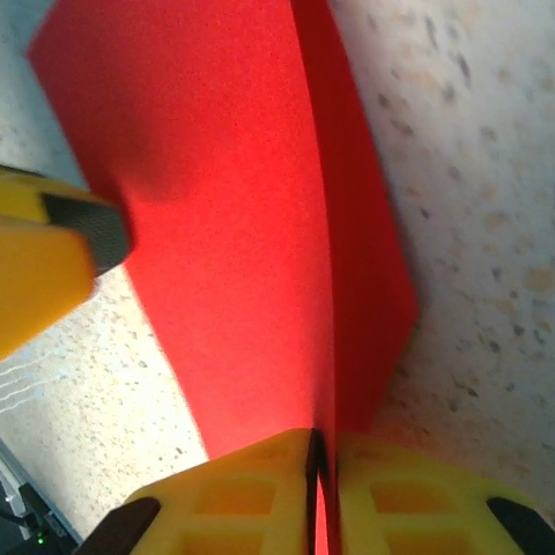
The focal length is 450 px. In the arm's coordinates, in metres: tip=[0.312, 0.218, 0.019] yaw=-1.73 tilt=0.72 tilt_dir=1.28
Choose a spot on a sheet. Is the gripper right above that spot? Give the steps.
Sheet: at (232, 208)
Where the gripper would land: (352, 423)
Error right in the image ≈ -0.033 m
Error up in the image ≈ 0.045 m
Image right, in the arm's axes = (cos(yaw), sin(yaw)) = (cos(-1.73), sin(-1.73)) = (-0.159, -0.987)
Image up, in the arm's axes = (-sin(yaw), cos(yaw)) = (0.987, -0.159)
Move = error right * image right + error up * image up = -0.033 * (-0.159, -0.987) + 0.045 * (0.987, -0.159) = (0.050, 0.025) m
Target = tip + move = (0.312, 0.218) + (0.050, 0.025) = (0.362, 0.243) m
Distance to move = sqrt(0.050^2 + 0.025^2) = 0.056 m
Lined up (within 0.02 m)? 0.056 >= 0.02, so no
